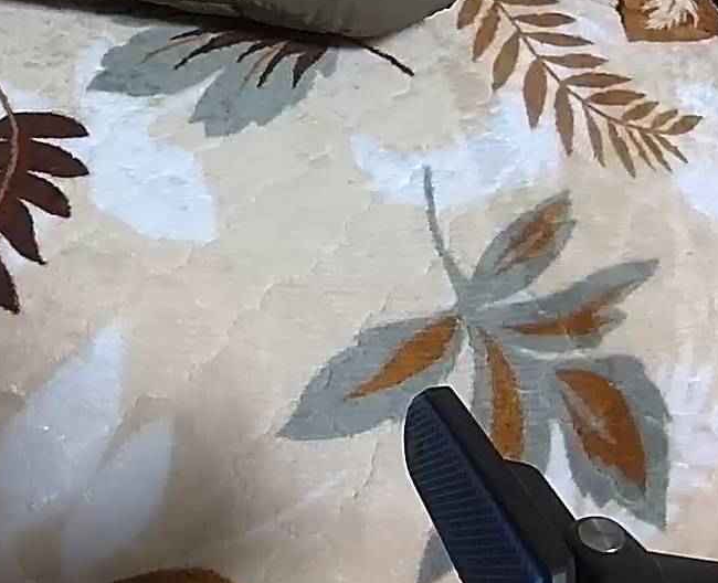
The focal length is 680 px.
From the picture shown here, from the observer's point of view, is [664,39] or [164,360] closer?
[164,360]

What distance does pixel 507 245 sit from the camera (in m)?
0.268

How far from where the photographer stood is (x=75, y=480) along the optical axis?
0.546 ft

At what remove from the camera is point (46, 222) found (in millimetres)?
202

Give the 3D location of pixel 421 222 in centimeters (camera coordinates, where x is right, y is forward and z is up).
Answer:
(2.4, 26.2, 2.6)

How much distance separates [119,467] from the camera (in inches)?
6.83

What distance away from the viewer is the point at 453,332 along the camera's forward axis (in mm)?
240

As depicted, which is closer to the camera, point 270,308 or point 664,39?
point 270,308

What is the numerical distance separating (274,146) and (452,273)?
84mm

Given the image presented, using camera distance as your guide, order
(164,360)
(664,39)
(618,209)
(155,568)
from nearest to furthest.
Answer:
(155,568), (164,360), (618,209), (664,39)

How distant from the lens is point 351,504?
0.196 metres

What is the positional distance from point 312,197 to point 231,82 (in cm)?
6.3

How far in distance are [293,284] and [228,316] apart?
2.7 cm

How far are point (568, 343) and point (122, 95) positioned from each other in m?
0.196

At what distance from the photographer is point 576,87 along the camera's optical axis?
13.49 inches

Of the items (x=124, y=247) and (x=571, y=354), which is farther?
(x=571, y=354)

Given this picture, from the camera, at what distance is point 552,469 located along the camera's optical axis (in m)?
0.225

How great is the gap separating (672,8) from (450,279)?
0.343 metres

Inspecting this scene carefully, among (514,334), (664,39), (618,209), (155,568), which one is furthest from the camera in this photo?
(664,39)

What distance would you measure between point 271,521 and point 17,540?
7.0 centimetres

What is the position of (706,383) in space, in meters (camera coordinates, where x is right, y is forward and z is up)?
(0.153, 0.266, -0.043)

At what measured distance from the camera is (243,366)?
205 millimetres

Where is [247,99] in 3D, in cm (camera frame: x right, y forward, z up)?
(-4.4, 26.5, 7.7)
